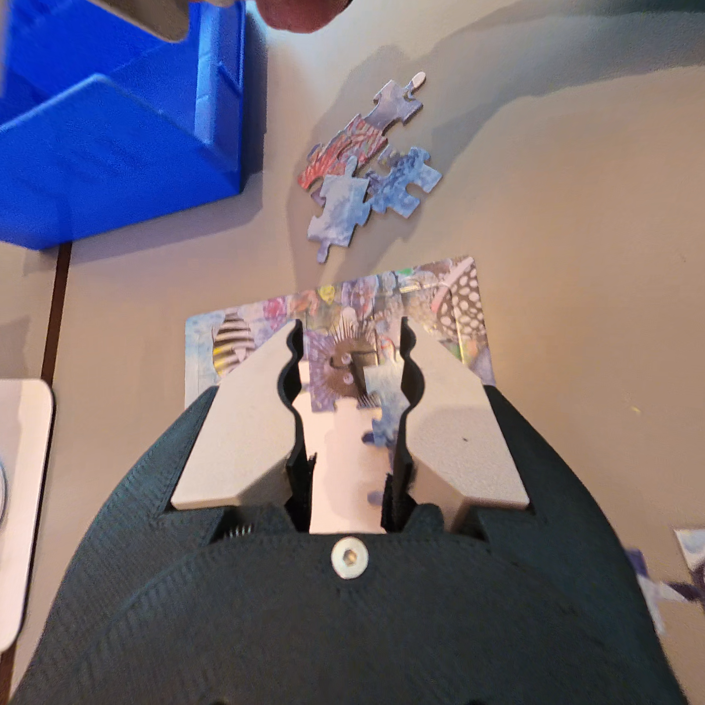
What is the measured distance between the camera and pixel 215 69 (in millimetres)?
194

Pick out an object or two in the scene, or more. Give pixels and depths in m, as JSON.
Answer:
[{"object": "grey table", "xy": [572, 305], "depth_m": 0.155}, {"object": "half-built puzzle board", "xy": [198, 343], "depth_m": 0.231}]

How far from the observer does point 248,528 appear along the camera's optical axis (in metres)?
0.065

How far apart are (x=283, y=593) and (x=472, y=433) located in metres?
0.054

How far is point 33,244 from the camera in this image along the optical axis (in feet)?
0.987

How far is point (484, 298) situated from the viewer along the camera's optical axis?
0.169 metres

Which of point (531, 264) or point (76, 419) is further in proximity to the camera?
point (76, 419)

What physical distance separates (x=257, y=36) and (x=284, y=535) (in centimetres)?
37.4

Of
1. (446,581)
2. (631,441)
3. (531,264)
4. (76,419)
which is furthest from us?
(76,419)

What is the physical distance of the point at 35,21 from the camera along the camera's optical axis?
0.896ft

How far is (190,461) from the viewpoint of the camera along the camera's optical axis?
0.069 m

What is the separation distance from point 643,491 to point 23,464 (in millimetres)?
459

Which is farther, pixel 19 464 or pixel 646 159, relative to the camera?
pixel 19 464

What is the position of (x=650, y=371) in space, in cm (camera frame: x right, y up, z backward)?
(14.2, -0.9, -14.1)

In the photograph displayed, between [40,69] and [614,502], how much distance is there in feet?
1.991

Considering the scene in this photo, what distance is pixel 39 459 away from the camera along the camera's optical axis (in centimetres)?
26.6

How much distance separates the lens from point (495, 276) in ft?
0.554

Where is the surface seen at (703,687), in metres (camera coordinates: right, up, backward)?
(0.143, -0.137, -0.121)
